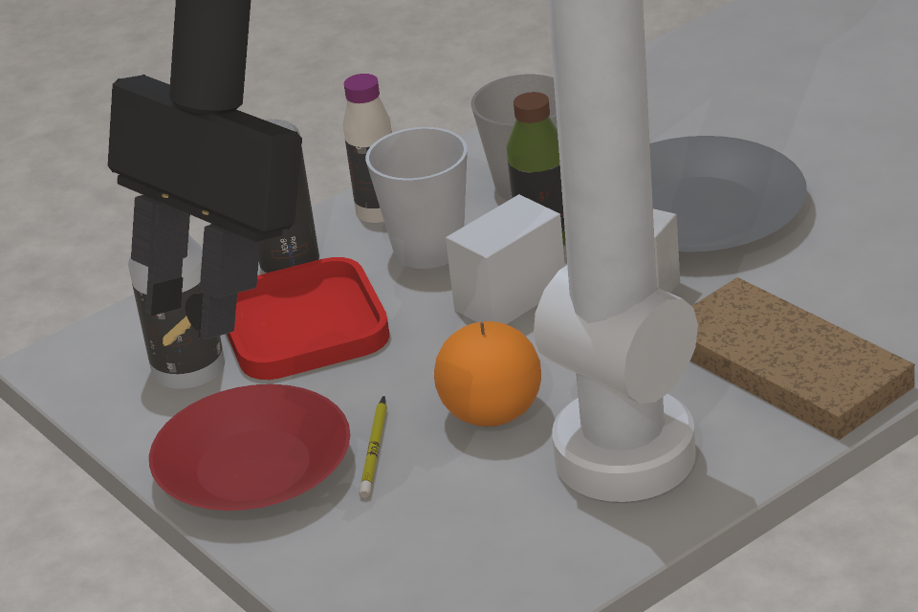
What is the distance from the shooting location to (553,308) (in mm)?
1674

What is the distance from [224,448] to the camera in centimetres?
181.2

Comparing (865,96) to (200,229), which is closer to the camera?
(865,96)

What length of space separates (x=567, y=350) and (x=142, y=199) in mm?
425

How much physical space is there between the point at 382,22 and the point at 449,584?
2.757 m

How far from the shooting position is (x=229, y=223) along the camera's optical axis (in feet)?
4.306

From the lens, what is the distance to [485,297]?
74.71 inches

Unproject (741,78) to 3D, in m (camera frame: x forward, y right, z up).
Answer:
(2.217, 0.272, 0.218)

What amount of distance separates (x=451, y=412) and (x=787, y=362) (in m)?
0.264

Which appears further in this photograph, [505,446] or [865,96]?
[865,96]

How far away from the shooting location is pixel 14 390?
6.282ft

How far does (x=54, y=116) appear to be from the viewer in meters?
4.142

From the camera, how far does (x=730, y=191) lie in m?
2.046

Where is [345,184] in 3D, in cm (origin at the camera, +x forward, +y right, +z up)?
(384.8, -18.9, 20.3)

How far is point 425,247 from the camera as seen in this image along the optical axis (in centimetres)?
198.4

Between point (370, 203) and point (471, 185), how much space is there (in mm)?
104

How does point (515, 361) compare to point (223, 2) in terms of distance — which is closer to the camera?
point (223, 2)
